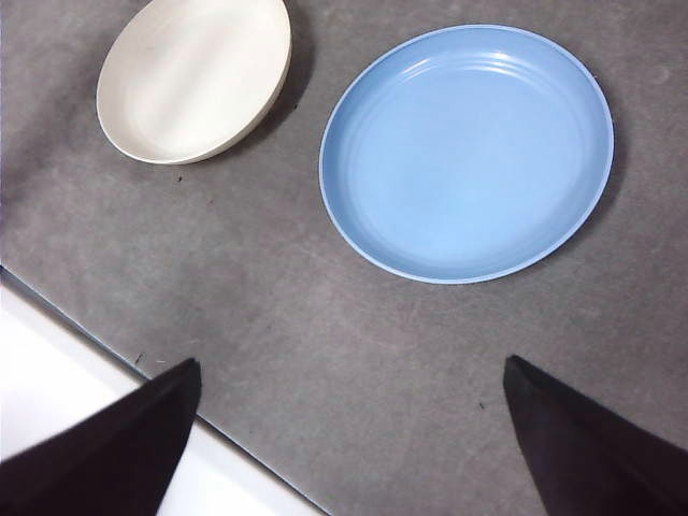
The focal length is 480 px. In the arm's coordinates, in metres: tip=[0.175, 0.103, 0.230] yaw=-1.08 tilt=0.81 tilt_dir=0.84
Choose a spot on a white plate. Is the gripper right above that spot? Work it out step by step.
White plate: at (195, 75)
Where the gripper would land: (461, 421)
Offset right in the picture ≈ -0.221 m
Offset up in the picture ≈ 0.308 m
Picture right, in the arm's axes = (cos(yaw), sin(yaw)) = (cos(-1.08), sin(-1.08)) = (0.471, -0.882)
Picture up, in the arm's axes = (-sin(yaw), cos(yaw)) = (0.882, 0.471)
Move = offset right × picture right + offset up × picture up = -0.221 × (0.471, -0.882) + 0.308 × (0.882, 0.471) = (0.168, 0.340) m
Target = tip + move = (0.175, 0.103) + (0.168, 0.340) = (0.343, 0.443) m
Length of the move = √(0.168² + 0.340²) = 0.379 m
Lined up (within 0.02 m)? 0.379 ≥ 0.02, so no
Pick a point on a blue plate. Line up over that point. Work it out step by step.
Blue plate: at (468, 151)
Where the gripper would land: (461, 421)
Offset right in the picture ≈ 0.020 m
Offset up in the picture ≈ 0.188 m
Picture right, in the arm's axes = (cos(yaw), sin(yaw)) = (cos(-1.08), sin(-1.08)) = (0.471, -0.882)
Picture up, in the arm's axes = (-sin(yaw), cos(yaw)) = (0.882, 0.471)
Move = offset right × picture right + offset up × picture up = 0.020 × (0.471, -0.882) + 0.188 × (0.882, 0.471) = (0.175, 0.071) m
Target = tip + move = (0.175, 0.103) + (0.175, 0.071) = (0.350, 0.174) m
Length of the move = √(0.175² + 0.071²) = 0.189 m
Already lined up (within 0.02 m)? 0.189 ≥ 0.02, so no
